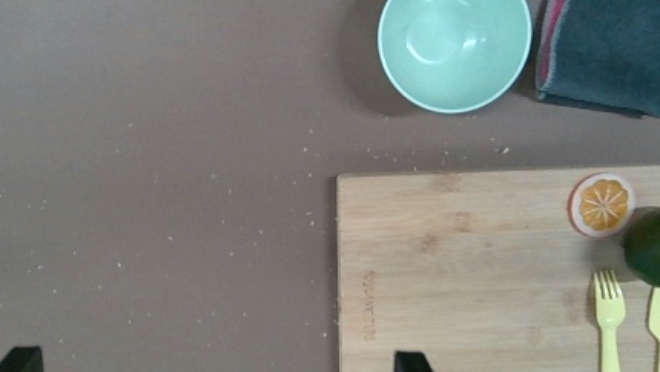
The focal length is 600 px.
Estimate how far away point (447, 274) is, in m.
0.534
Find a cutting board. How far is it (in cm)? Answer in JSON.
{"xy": [465, 268], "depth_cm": 53.2}
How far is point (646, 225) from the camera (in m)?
0.495
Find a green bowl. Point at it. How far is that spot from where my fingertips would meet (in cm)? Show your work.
Where the fingertips would meet: at (224, 365), depth: about 16.4 cm
Green bowl: at (455, 26), depth: about 49.8 cm
Ahead = object depth - fingertip depth = 49.8 - 16.4 = 33.4 cm
Right of the fingertips: about 17.2 cm
Down from the fingertips: about -16.2 cm
Total distance = sqrt(ahead^2 + right^2 + down^2) = sqrt(33.4^2 + 17.2^2 + (-16.2)^2) = 40.9 cm
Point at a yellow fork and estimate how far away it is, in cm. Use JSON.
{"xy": [608, 300], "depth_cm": 52.6}
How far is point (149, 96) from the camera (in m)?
0.524
